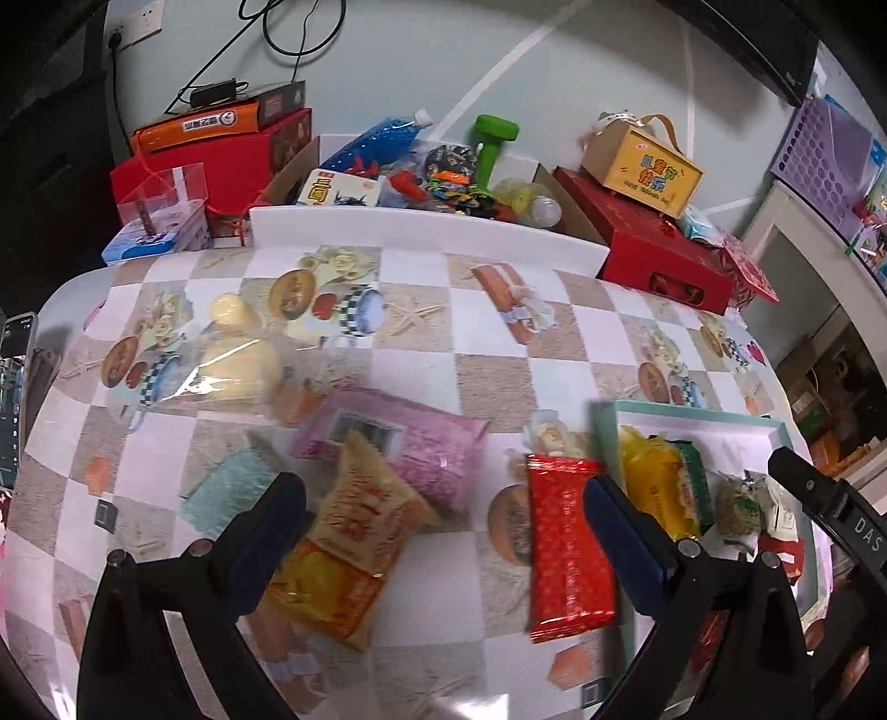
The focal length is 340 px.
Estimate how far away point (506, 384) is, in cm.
25.3
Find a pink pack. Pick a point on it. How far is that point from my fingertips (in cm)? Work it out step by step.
Where the fingertips would meet: pixel (441, 469), depth: about 13.1 cm
Pink pack: pixel (429, 446), depth: about 17.6 cm
Forward = object depth - fingertip depth = 17.6 - 13.1 = 4.5 cm
Right of the fingertips: about -0.6 cm
Down from the fingertips: about -0.1 cm
Distance = sqrt(forward^2 + right^2 + down^2) = sqrt(4.5^2 + (-0.6)^2 + (-0.1)^2) = 4.5 cm
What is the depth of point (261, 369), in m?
0.181
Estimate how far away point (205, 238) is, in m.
0.372
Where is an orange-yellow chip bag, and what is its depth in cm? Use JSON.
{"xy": [337, 571], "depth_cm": 13.3}
